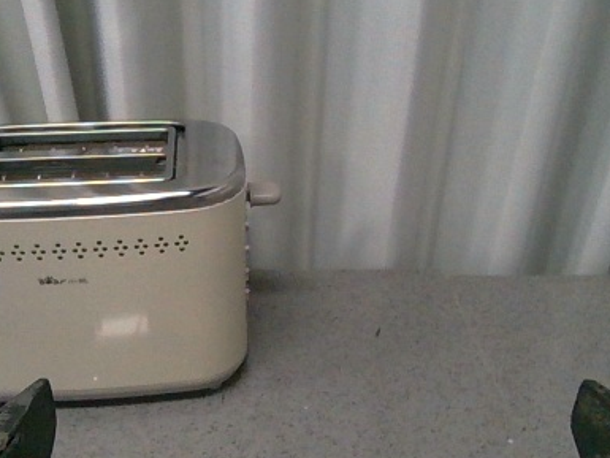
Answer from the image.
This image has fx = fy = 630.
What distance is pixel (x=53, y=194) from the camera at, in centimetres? I'd say 39.4 centimetres.
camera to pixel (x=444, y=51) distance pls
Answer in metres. 0.599 metres.
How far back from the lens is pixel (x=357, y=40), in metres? The camera is 0.596 metres from pixel (x=357, y=40).
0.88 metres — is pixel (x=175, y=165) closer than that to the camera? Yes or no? Yes
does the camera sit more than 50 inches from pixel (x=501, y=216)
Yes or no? No
